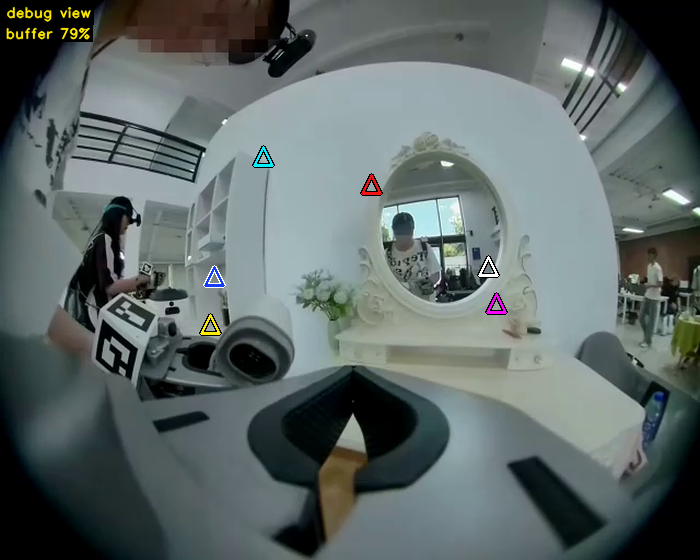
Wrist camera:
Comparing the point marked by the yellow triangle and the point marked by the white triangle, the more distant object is the point marked by the yellow triangle.
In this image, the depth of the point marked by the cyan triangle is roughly 100.1 cm.
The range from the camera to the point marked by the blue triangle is 111.4 cm.
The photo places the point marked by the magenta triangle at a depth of 44.6 cm.
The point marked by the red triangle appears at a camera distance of 62.6 cm.
